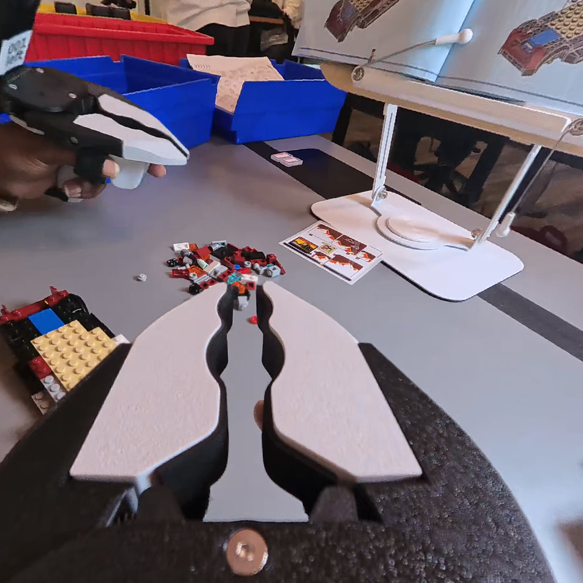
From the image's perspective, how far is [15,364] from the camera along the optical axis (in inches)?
7.92

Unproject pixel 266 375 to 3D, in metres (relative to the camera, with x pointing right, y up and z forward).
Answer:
(-0.021, -0.063, 0.251)

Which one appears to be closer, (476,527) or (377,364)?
(476,527)

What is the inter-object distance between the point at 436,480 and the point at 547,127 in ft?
1.070

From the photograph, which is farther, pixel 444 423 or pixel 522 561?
pixel 444 423

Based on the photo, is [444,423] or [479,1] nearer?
[444,423]

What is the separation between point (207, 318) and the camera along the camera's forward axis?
10.3cm

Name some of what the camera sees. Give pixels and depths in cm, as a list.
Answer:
- grey tabletop (471, 360): 30.7 cm
- white book stand (428, 248): 43.6 cm
- half-built model (61, 347): 20.9 cm
- sticker sheet (332, 253): 40.3 cm

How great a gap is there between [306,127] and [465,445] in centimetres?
75.9

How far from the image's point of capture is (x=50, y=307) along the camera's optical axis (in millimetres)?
234

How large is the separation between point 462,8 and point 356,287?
0.243 meters

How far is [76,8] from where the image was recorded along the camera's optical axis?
82.8 centimetres

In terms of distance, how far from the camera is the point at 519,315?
0.372 m

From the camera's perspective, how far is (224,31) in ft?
3.939

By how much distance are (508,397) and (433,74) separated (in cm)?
27.9

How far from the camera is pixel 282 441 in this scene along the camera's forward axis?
0.068 meters

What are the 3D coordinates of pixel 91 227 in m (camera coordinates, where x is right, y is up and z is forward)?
(-0.221, 0.068, 0.357)

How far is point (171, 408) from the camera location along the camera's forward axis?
7.2cm
